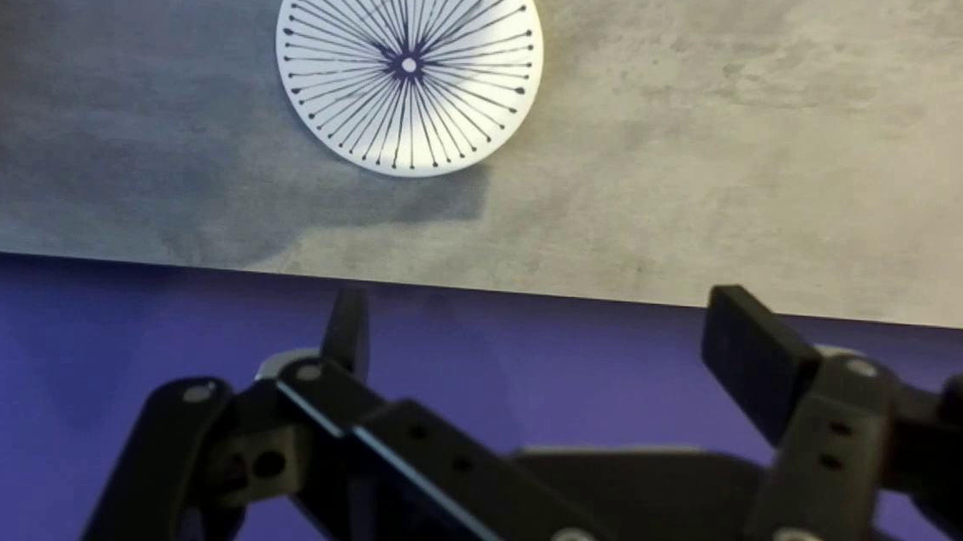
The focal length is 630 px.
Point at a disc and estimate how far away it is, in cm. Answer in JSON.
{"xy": [408, 114], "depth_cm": 25.8}
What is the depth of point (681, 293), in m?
0.317
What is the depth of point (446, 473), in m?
0.083
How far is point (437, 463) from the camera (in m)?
0.085
